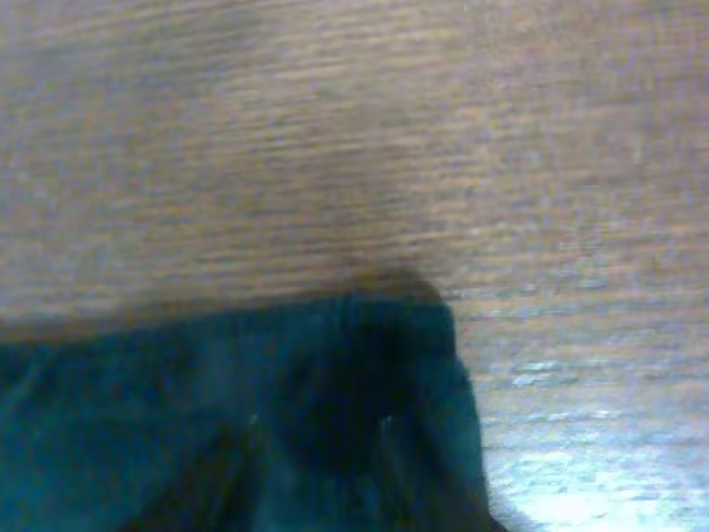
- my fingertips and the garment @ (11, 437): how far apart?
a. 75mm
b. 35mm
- a
